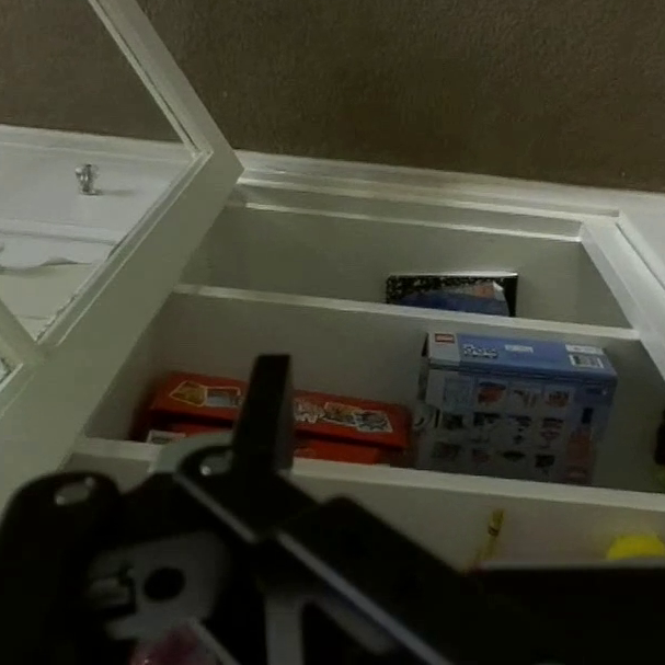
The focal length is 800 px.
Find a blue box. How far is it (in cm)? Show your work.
Location: (513, 392)
Edges: (421, 399), (607, 416)
Span in the image = sqrt((607 - 421)^2 + (416 - 399)^2) = 187 px
Actual span ≈ 19.7 cm
Distance from the camera = focal length * actual span / span in the image = 800 * 19.7 / 187 = 84.3 cm
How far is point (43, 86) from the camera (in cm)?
119.7
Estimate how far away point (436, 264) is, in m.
1.184
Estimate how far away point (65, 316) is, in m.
0.594
